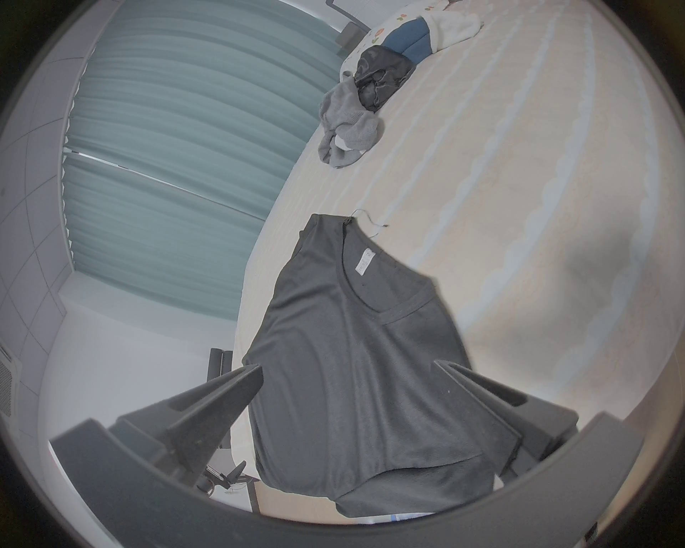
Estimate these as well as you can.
Where along the depth axis is the surface at 196,262, counting from the camera (meters)?
=> 1.62
I want to know how far the surface at 424,272 is from the camera. (in meters)
=> 0.17
Between the surface at 212,214 and the surface at 270,337, which is further from where the shot was taken?
=> surface at 212,214
The surface at 446,252 vs the surface at 223,299: is the first one nearer the camera? (yes/no)
=> yes
How far away from the viewer does the surface at 222,207 sit (meters)?
=> 1.39
What's the spatial distance between the surface at 196,262 and the surface at 424,272 (meters)?
=> 2.16
